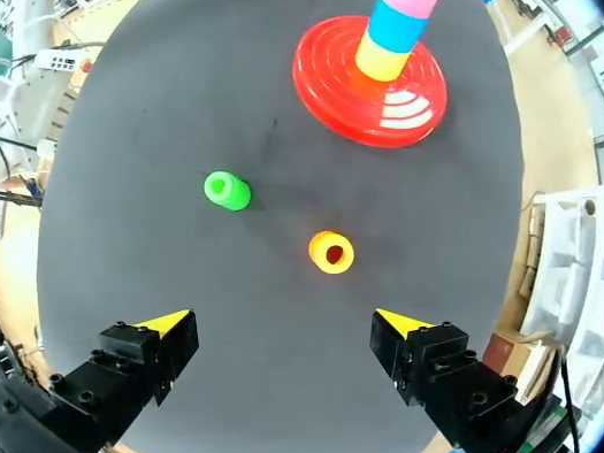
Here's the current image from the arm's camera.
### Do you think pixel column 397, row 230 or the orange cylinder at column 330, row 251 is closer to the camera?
orange cylinder at column 330, row 251

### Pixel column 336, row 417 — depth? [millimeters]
218

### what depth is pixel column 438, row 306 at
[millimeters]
217

